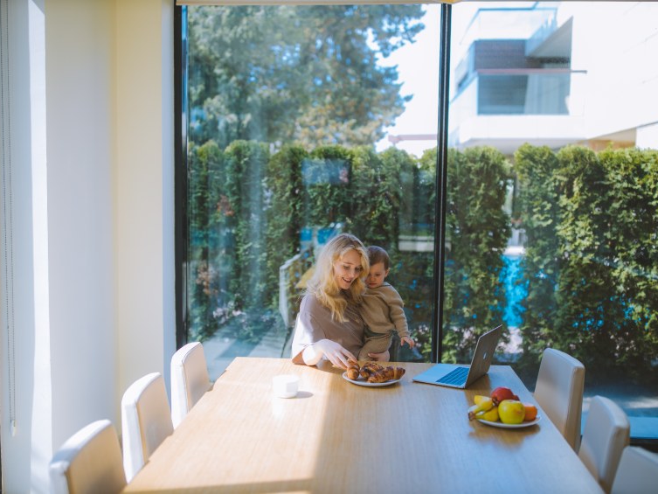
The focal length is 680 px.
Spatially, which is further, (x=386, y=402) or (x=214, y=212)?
(x=214, y=212)

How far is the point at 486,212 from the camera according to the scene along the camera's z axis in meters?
4.40

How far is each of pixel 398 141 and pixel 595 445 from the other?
100 inches

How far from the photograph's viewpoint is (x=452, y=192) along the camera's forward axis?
4.39 m

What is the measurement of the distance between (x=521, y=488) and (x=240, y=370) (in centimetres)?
156

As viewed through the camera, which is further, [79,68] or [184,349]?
[79,68]

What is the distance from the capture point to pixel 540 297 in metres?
4.44

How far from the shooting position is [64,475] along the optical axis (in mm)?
1688

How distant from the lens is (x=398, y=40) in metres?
4.35

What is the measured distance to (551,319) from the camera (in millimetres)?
4436

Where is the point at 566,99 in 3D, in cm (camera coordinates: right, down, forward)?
(151, -94, 437)

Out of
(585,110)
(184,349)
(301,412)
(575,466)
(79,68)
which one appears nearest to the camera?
(575,466)

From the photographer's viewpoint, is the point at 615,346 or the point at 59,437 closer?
the point at 59,437

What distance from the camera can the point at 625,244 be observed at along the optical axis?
439 cm

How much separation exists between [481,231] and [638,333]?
3.97ft

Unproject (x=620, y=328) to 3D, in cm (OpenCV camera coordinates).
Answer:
(188, 52, 443)

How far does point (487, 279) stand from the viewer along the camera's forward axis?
4428 millimetres

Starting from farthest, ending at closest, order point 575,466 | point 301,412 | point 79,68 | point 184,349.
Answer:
point 79,68
point 184,349
point 301,412
point 575,466

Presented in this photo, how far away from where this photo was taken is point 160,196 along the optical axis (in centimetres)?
415

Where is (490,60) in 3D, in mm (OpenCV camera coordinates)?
(1026, -1182, 4354)

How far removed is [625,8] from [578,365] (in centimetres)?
269

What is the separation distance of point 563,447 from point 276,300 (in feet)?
8.45

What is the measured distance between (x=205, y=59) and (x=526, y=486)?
342 cm
